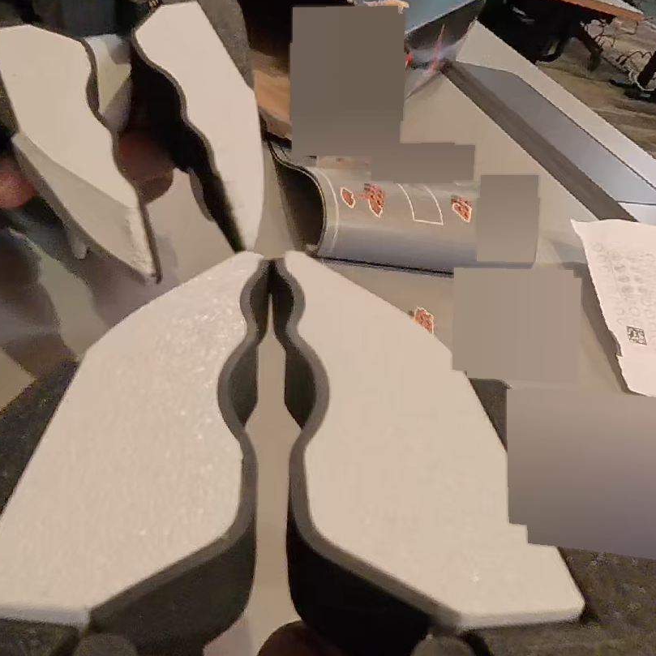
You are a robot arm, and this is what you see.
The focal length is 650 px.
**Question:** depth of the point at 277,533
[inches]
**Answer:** 8.5 in

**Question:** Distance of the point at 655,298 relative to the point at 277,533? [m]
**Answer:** 0.298 m

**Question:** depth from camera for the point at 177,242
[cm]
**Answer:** 30.8 cm

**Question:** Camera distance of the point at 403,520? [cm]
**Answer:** 7.5 cm

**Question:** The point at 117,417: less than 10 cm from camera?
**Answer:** yes

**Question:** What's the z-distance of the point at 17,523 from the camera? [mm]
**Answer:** 69 mm

